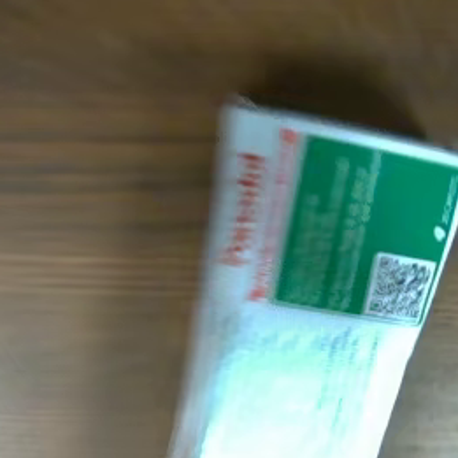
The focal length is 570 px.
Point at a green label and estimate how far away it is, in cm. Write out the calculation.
Location: (376, 197)
Endpoints: (350, 313), (385, 154)
Size in pixels = sqrt((385 - 350)^2 + (313 - 154)^2) = 163 px
Physical size ≈ 3.3 cm
Distance from the camera = focal length * physical size / size in pixels = 570 * 3.3 / 163 = 11.5 cm
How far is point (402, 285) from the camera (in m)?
0.120
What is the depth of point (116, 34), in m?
0.130
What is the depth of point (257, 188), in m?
0.112
